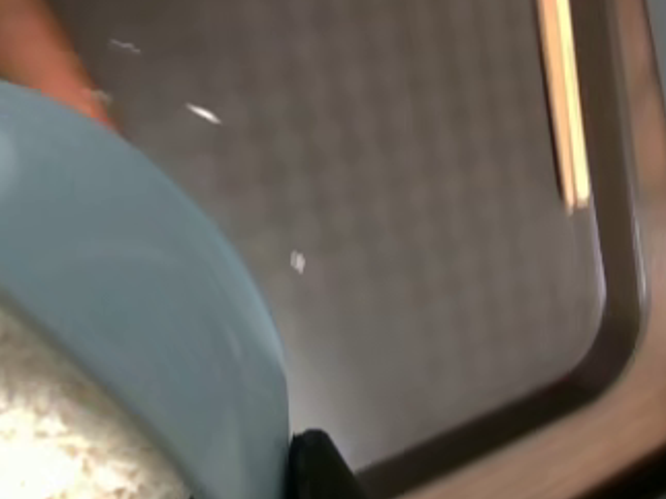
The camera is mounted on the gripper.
1. Which of pixel x=225, y=407 and pixel x=588, y=221 is at the greater distance from the camera?
Pixel x=588, y=221.
2. The white bowl at x=25, y=225 is less than 4 cm from camera, true? (Y/N)
N.
3. Ranking pixel x=322, y=337 and pixel x=520, y=330 by distance from the camera, which comes out farther?
Pixel x=520, y=330.
4. Pixel x=423, y=163 closer than 12 cm to the lens? (Y/N)
N.
5. How much is the distance from the white bowl at x=25, y=225 to pixel x=390, y=1? (in centimeters)
Approximately 22.9 cm.
6. In three-dimensional space, how far apart are pixel x=225, y=407 and pixel x=423, y=163? (in centimeters)
Approximately 22.1 cm.
7. Estimate the extra distance from the camera to pixel x=563, y=446 compared with pixel x=390, y=1. (in centimeters)
Approximately 7.9 cm.
8. What distance is there between pixel x=322, y=337 and pixel x=563, y=446? (in centimeters)
Approximately 15.0 cm.
